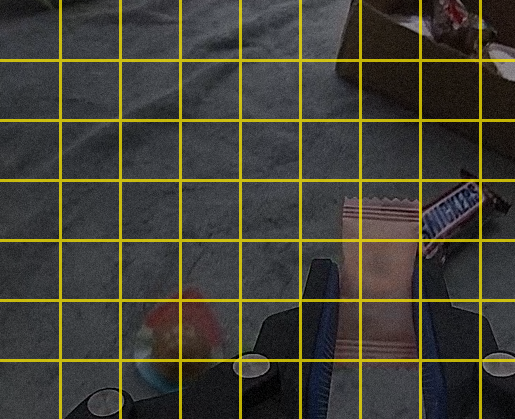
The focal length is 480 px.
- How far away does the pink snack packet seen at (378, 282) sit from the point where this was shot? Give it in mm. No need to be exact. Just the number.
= 119
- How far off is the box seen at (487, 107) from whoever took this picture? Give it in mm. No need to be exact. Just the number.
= 278
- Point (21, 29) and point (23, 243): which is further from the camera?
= point (21, 29)
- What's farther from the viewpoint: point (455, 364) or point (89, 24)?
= point (89, 24)
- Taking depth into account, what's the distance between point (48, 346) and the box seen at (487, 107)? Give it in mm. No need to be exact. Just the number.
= 288
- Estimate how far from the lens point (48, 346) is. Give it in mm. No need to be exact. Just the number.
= 206
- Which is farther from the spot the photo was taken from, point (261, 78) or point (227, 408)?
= point (261, 78)
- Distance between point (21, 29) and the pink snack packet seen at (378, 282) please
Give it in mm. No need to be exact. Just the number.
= 340
